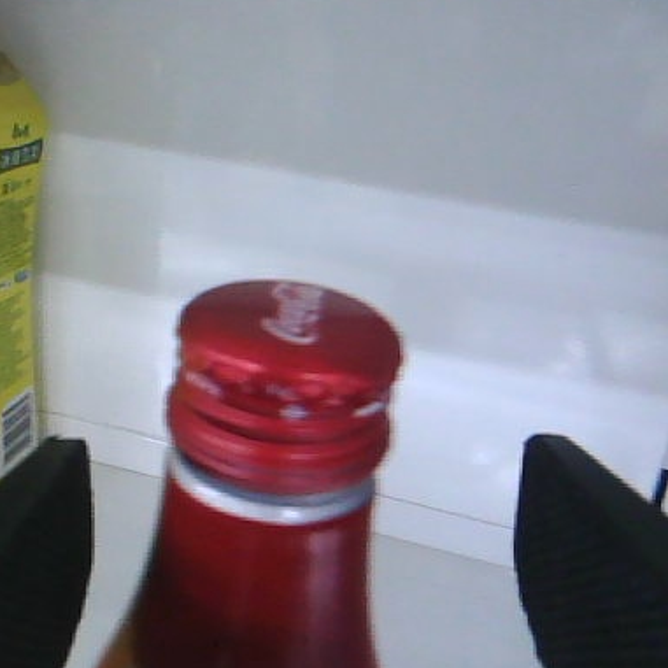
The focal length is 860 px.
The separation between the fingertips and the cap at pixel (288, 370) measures 3 cm.
